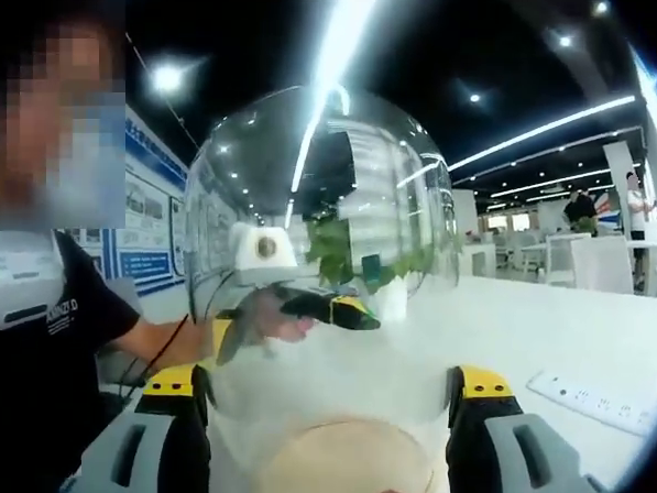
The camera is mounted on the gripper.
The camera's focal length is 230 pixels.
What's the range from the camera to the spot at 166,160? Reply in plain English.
About 7.5 ft.
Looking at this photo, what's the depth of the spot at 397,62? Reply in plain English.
Roughly 5.8 ft.
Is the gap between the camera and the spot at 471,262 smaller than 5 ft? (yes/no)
no
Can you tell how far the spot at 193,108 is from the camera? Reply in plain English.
Somewhere near 7.1 ft.
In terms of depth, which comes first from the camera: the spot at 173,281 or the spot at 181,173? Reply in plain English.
The spot at 173,281 sits closer.
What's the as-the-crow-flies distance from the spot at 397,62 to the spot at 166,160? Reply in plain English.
9.7 ft
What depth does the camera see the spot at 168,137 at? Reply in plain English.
I'd estimate 7.3 ft.
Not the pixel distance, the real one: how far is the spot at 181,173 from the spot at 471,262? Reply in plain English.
Straight line: 15.6 ft.
